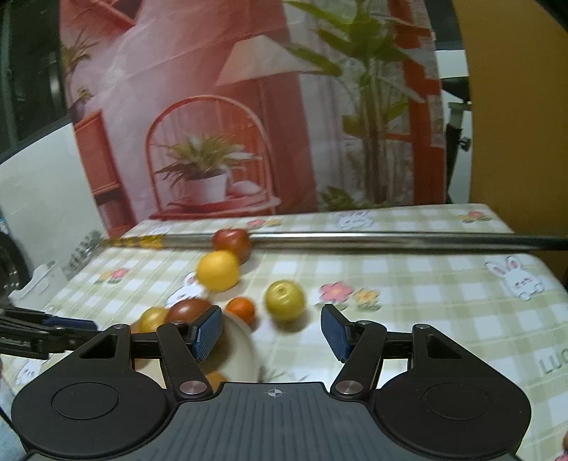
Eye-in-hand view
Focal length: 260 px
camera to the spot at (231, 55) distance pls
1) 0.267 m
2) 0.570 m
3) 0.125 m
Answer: 2)
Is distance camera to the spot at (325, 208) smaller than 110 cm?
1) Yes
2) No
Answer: 1)
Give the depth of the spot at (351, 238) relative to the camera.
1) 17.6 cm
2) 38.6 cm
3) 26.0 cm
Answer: 2)
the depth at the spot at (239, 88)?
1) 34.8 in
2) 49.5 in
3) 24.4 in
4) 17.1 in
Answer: 3)
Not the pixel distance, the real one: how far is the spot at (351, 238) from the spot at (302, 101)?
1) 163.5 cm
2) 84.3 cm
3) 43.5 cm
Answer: 3)
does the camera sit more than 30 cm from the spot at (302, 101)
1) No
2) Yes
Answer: 2)
